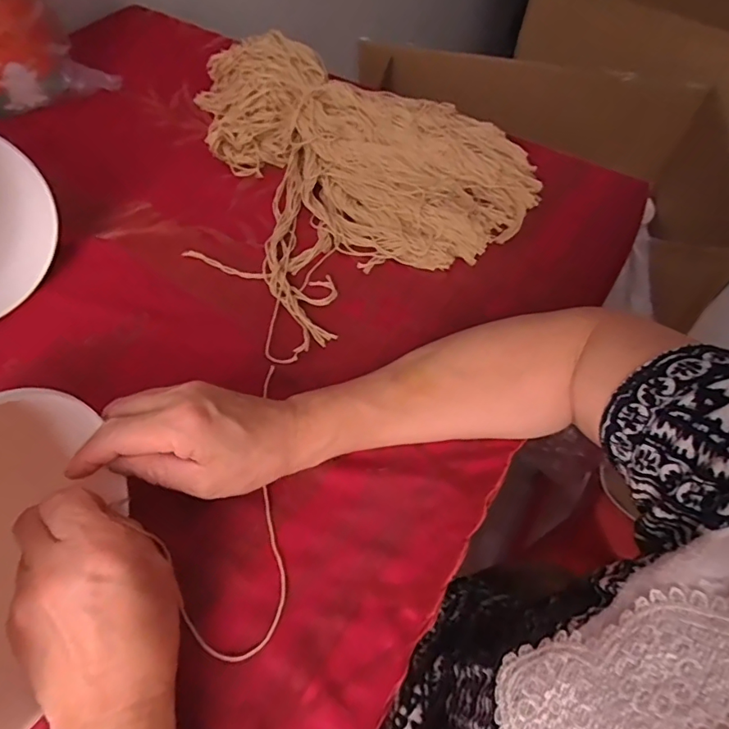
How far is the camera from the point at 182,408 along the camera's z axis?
29.3cm

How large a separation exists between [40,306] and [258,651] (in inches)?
13.11

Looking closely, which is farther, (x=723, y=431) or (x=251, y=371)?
(x=251, y=371)

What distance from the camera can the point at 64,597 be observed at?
24.6 centimetres

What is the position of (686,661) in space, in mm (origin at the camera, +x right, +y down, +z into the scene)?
(131, 120, 208)

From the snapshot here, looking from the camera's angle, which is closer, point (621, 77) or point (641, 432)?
point (641, 432)

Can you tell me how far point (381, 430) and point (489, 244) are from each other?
0.24 meters

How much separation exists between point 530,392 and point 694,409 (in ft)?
0.33

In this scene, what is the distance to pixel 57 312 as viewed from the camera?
433 millimetres

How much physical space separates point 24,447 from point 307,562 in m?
0.18

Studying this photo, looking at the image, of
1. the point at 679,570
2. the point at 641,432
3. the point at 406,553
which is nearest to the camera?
the point at 679,570

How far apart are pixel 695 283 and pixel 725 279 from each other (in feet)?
0.13

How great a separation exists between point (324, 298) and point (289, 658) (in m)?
0.27

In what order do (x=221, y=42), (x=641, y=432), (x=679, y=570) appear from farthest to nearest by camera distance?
(x=221, y=42) > (x=641, y=432) > (x=679, y=570)

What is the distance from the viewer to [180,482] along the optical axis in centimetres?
30.7

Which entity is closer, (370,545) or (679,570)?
(679,570)

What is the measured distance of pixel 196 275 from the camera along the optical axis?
0.47 metres

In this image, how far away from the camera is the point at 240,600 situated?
1.029ft

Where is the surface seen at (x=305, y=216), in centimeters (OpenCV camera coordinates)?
(-5.9, -15.0, 50.9)

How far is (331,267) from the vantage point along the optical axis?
1.526 feet

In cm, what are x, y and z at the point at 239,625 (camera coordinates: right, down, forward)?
(-7.3, 15.4, 30.7)

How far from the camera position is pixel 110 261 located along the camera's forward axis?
1.528 ft

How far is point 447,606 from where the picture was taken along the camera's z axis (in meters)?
0.53
